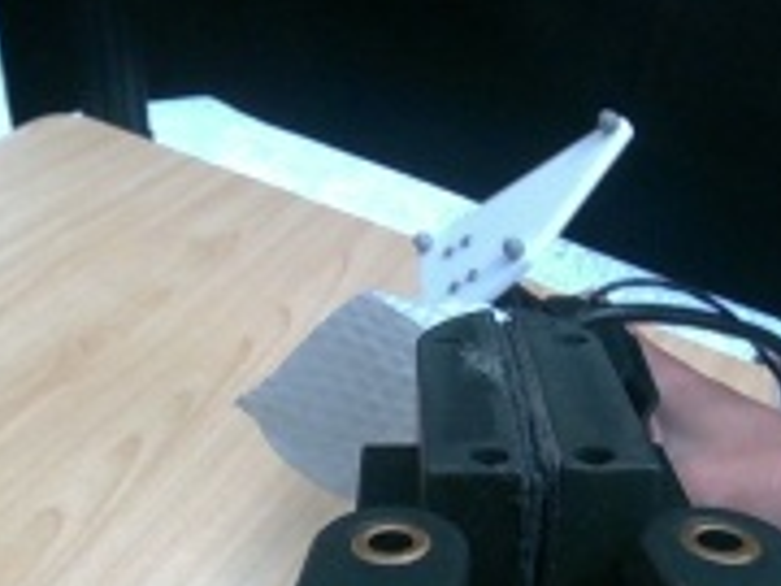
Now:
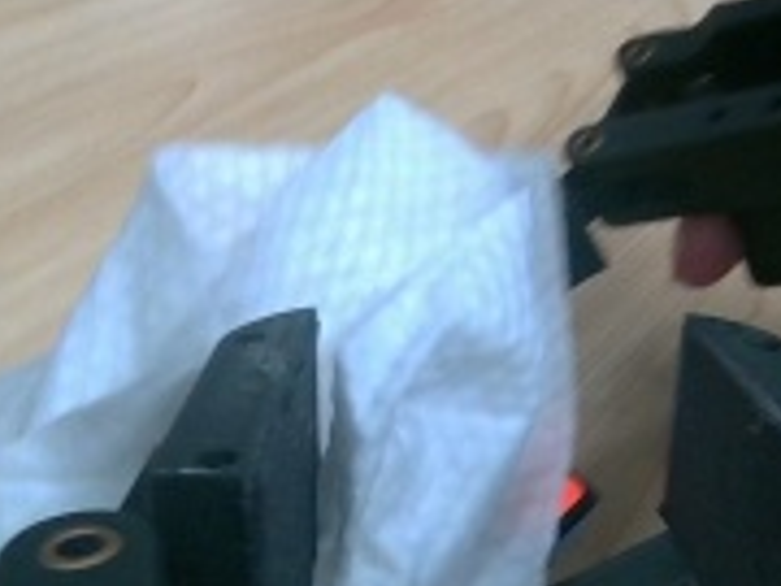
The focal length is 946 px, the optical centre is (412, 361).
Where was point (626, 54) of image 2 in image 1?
moved
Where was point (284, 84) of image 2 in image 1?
out of view
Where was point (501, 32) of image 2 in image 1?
[142, 370]
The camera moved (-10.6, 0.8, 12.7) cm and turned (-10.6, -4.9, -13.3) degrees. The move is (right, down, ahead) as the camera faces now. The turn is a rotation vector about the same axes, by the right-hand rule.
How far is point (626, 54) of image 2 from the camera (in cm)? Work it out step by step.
Same point in image 1: it moved, so can't triangulate
Depth by eye ≈ 18.6 cm
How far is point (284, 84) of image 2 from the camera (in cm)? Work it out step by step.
Same point in image 1: out of view, so can't triangulate
Depth by eye ≈ 27.2 cm
